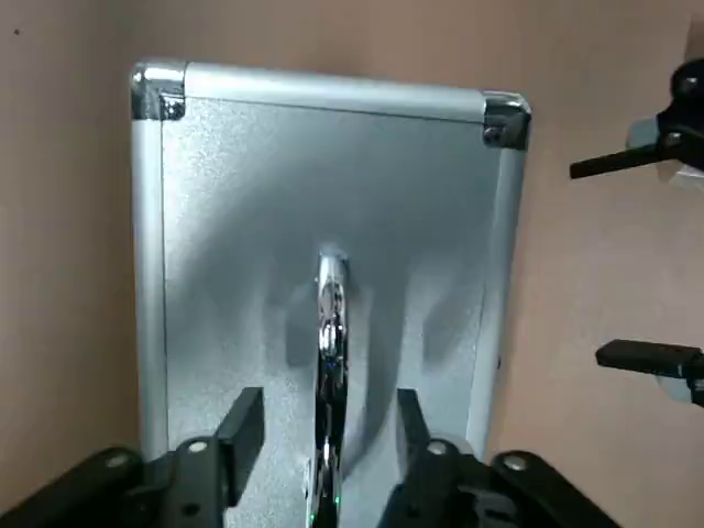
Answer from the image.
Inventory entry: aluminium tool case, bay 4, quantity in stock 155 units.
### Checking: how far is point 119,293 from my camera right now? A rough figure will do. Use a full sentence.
Point 119,293 is at a depth of 32 centimetres.

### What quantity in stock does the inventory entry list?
The entry lists 155 units in stock.

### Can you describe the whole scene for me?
A silver case with metal edging and shiny corner caps lies on a plain tan surface, with a chrome handle in the middle. Black gripper fingers reach in from the bottom on either side of the handle. More black gripper-like parts come in from the right edge.

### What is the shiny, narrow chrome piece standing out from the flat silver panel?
It is a polished metal handle.

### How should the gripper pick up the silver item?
Close the fingers firmly around both sides of the raised bar in the middle, then lift slowly and keep the item level.

